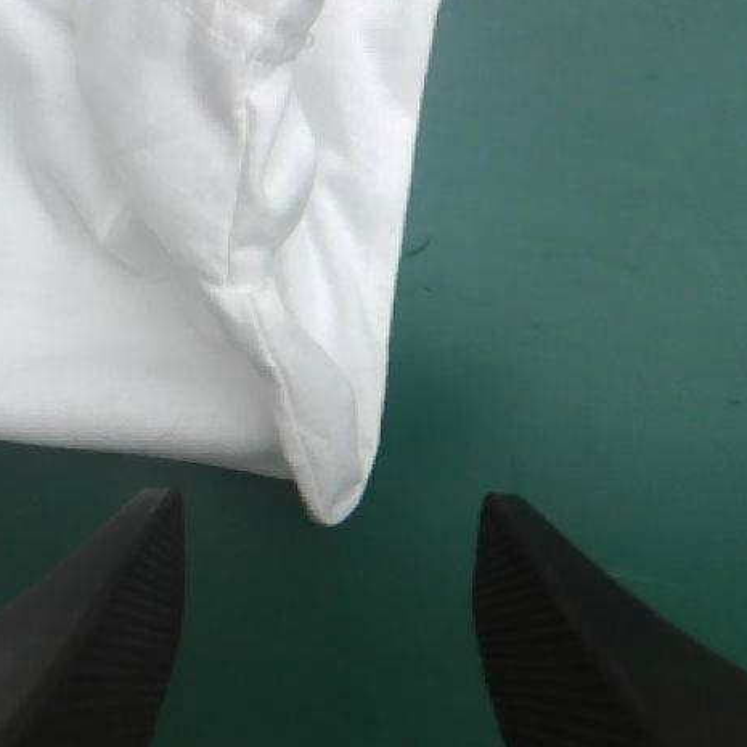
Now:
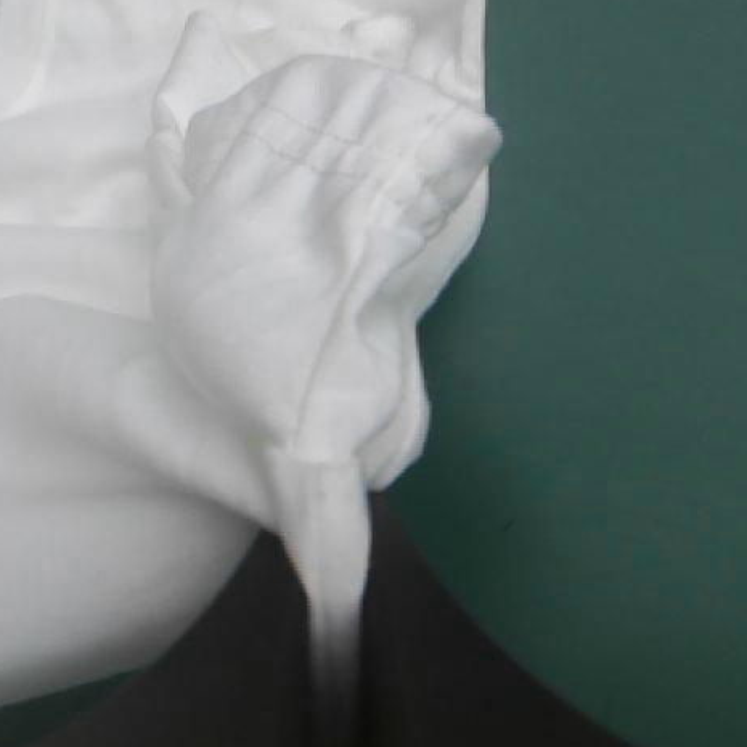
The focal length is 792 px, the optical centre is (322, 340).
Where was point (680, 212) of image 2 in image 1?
out of view
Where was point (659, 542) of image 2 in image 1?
[600, 300]
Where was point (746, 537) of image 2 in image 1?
[711, 304]
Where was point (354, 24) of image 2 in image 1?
out of view
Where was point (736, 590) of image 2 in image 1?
[684, 370]
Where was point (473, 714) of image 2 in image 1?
on the gripper
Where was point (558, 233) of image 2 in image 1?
out of view
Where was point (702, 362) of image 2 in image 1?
[708, 60]
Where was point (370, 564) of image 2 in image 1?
on the gripper
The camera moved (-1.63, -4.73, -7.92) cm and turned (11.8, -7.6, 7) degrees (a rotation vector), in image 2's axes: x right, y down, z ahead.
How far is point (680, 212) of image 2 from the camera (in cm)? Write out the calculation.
Same point in image 1: out of view, so can't triangulate
Depth ≈ 27.3 cm
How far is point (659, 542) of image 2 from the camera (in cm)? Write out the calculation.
Same point in image 1: (600, 300)
Lens distortion: small
Corrected for the turn = (600, 300) rotated by (-11.8, 7.6, -7) degrees = (730, 424)
Disparity in y = 424 - 542 = -118 px
Pixels from centre = 424 - 340 = 84 px
Depth = (focal length * move down - pixels from centre * move ahead) / disparity = (792 * (-4.73) - 84 * (-7.92)) / (-118) = (-3746.16 - (-665.28)) / (-118) = -3080.88 / (-118) = 26.1 cm
